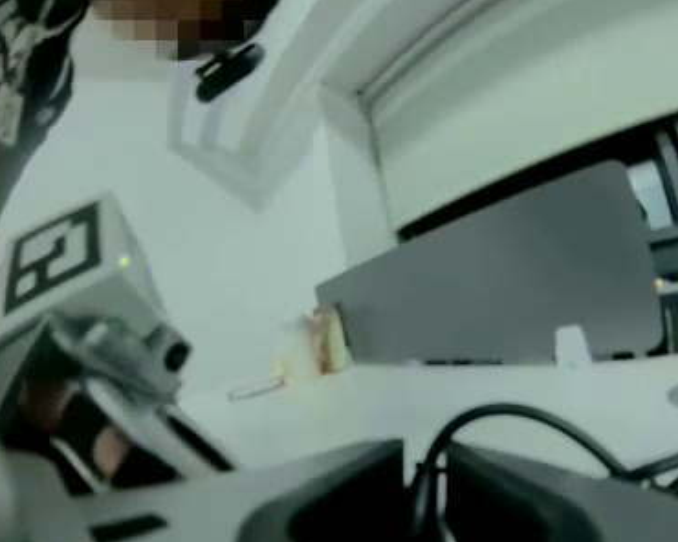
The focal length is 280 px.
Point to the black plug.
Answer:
[422,535]

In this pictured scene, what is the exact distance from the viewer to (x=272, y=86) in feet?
4.117

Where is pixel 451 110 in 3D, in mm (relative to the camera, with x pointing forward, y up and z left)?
(752, 505, -314)

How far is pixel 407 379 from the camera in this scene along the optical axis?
1.492 ft

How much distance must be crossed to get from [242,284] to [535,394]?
1.446 meters

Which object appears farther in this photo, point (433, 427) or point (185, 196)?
point (185, 196)

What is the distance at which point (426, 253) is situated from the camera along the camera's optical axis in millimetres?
485

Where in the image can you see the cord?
[523, 411]

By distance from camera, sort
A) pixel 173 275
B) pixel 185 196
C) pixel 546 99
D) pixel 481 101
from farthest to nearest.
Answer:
pixel 185 196
pixel 173 275
pixel 481 101
pixel 546 99

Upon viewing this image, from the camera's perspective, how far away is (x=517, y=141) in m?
0.577

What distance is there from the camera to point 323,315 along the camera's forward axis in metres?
0.777

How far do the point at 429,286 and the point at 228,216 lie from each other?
1.372m

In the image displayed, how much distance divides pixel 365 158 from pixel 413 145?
20.6 cm

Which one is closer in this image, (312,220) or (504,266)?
(504,266)

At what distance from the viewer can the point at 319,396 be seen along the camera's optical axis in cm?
49.0

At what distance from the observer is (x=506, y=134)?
1.979 ft

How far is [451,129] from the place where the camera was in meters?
0.756

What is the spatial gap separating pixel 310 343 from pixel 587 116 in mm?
866

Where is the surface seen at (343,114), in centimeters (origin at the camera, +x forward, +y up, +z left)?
(104.6, 61.0, 0.6)
